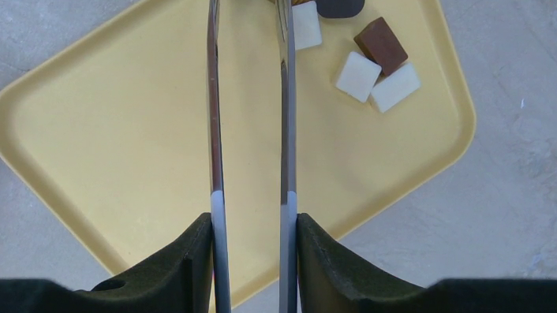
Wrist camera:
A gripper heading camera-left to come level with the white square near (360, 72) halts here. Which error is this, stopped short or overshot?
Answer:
Overshot
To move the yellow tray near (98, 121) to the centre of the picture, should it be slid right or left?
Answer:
Right
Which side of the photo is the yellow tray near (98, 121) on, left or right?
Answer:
Left
